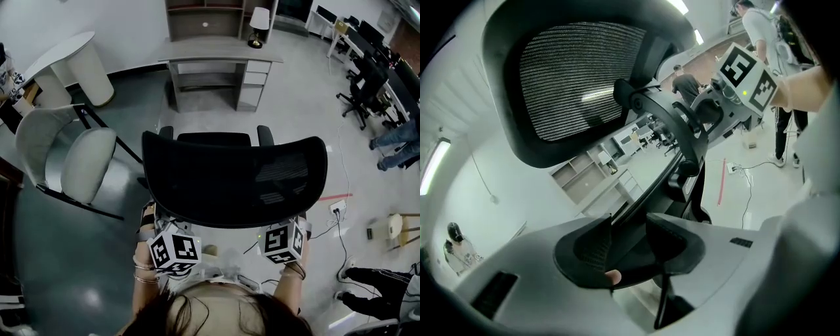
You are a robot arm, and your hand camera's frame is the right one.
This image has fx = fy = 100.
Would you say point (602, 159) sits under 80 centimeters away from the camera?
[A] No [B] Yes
A
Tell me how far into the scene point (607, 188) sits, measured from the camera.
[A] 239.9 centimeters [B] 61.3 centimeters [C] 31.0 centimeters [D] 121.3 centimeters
D
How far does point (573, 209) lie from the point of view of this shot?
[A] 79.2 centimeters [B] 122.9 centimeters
B
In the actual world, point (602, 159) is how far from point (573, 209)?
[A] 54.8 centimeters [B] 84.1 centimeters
B
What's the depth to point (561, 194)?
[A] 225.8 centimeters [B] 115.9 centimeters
B
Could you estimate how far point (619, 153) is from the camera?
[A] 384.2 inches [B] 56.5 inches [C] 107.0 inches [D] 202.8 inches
D
